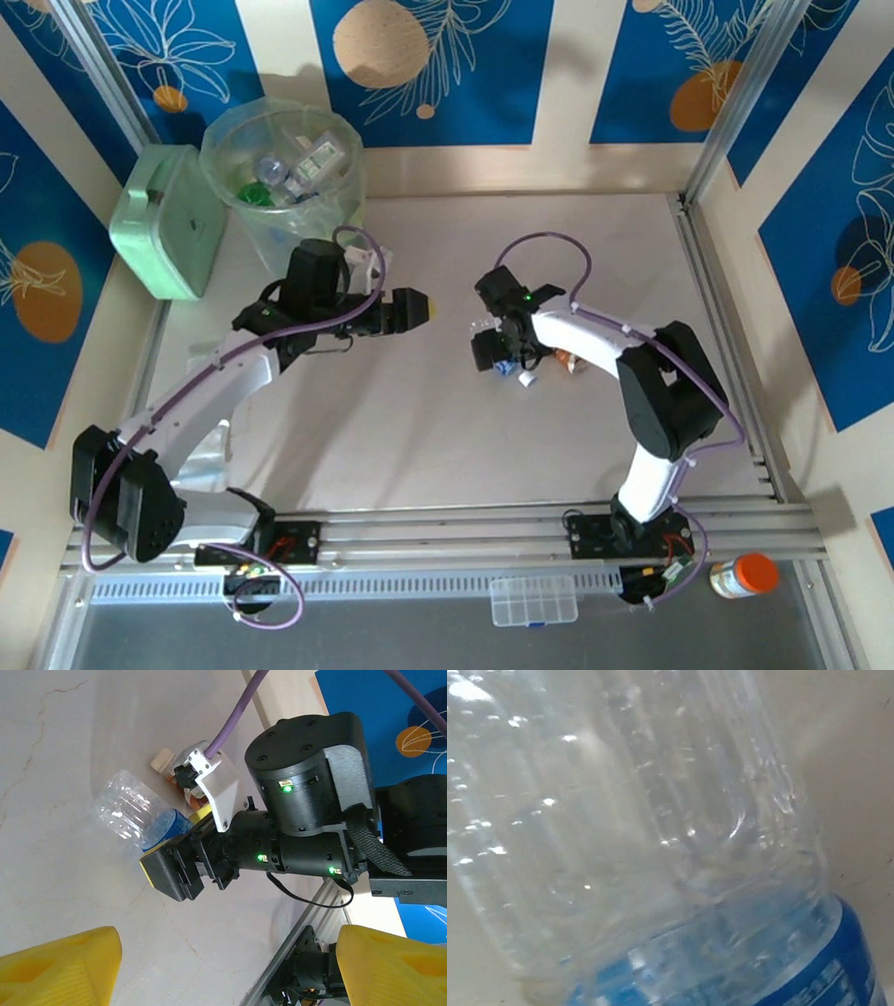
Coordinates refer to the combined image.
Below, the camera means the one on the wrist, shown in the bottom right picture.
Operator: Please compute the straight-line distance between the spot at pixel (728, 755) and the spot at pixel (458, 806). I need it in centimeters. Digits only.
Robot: 7.0
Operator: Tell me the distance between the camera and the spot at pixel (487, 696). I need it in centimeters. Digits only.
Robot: 12.1
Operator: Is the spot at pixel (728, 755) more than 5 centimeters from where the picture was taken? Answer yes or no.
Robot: yes
